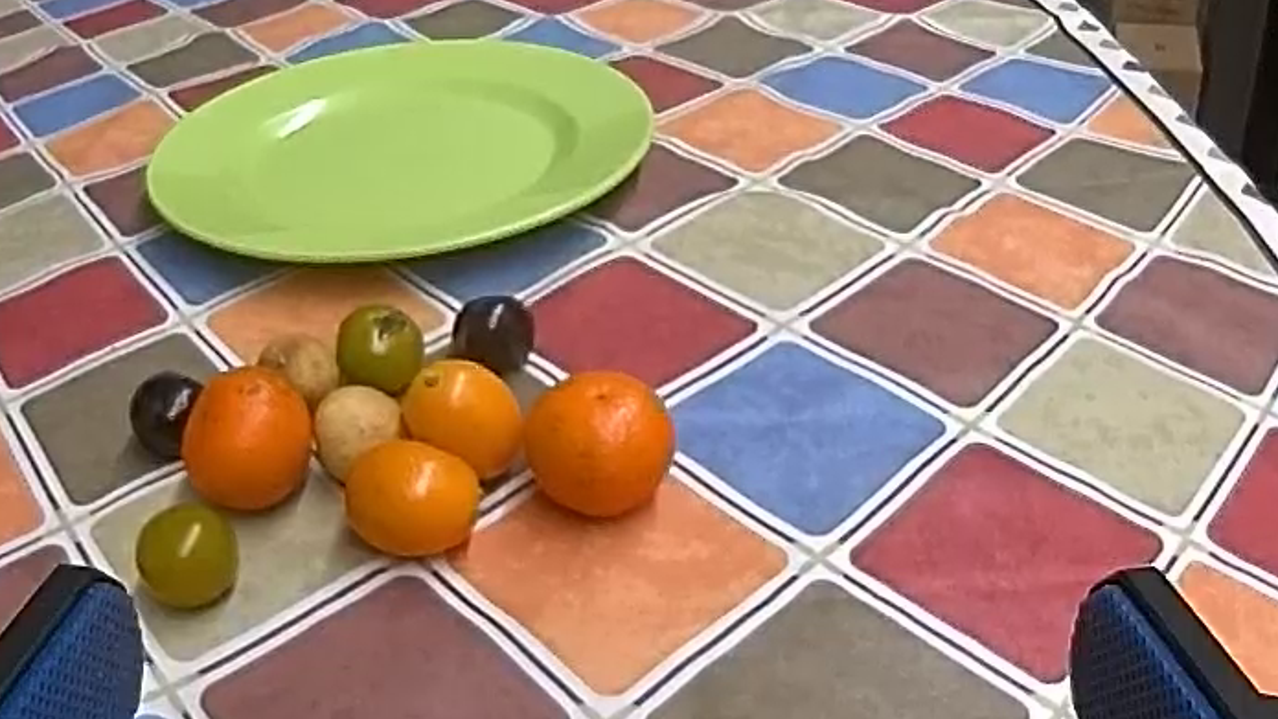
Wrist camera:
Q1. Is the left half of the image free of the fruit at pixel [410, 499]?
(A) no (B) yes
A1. (A)

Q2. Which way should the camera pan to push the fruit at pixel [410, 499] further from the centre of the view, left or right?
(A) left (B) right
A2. (B)

